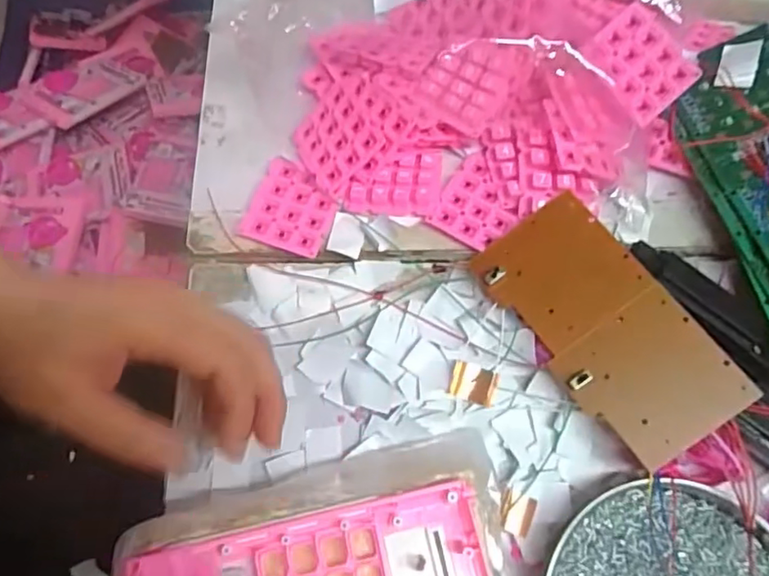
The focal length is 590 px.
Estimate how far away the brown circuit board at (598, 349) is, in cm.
32.2
